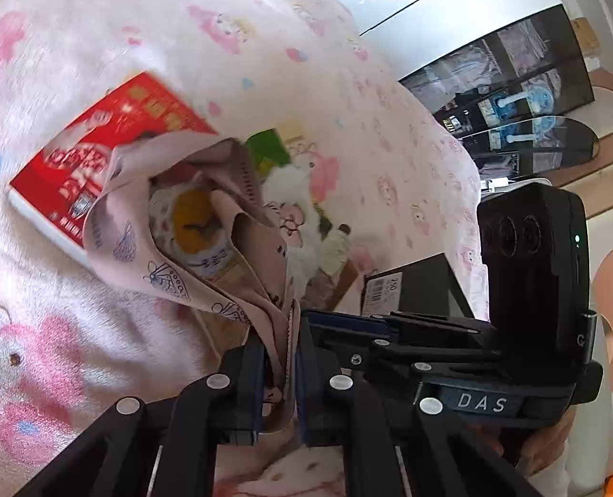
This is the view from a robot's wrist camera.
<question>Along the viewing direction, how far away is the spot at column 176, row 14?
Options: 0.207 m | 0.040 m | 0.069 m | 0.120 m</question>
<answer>0.207 m</answer>
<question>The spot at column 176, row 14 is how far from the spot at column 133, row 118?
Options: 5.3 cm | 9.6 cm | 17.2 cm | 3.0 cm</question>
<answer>17.2 cm</answer>
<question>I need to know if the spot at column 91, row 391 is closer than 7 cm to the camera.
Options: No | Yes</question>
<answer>No</answer>
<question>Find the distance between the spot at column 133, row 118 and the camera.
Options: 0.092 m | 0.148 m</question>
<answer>0.148 m</answer>
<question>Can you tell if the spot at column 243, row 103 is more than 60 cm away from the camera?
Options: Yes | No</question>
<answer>No</answer>
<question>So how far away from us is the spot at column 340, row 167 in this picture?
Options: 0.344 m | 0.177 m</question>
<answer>0.344 m</answer>
